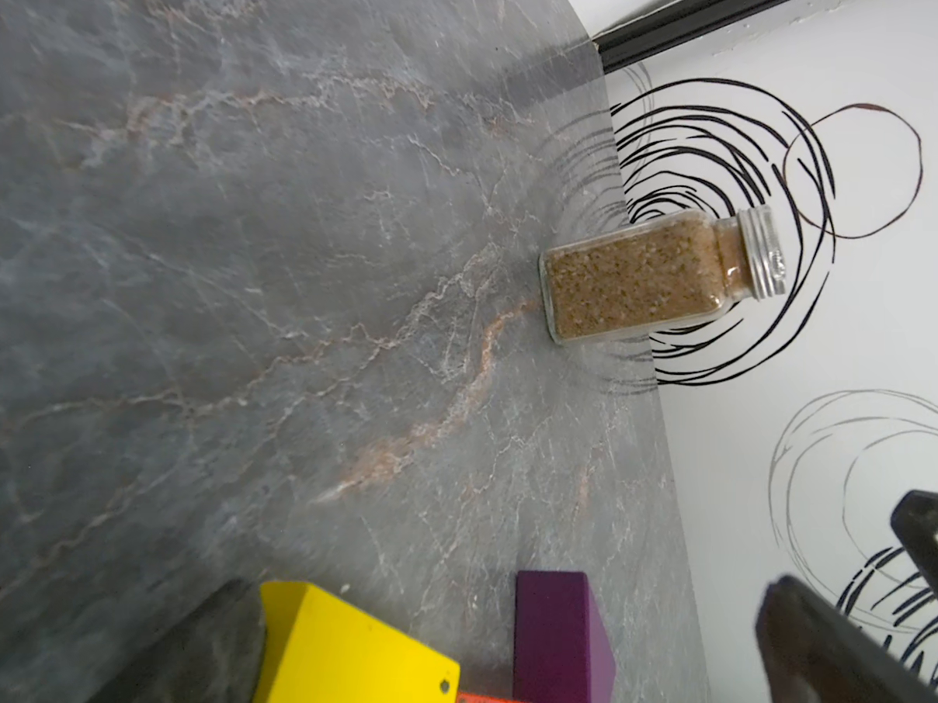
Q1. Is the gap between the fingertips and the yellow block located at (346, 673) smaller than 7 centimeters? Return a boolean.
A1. True

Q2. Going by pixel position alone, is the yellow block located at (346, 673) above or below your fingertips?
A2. Below

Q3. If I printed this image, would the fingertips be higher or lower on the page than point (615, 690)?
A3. Higher

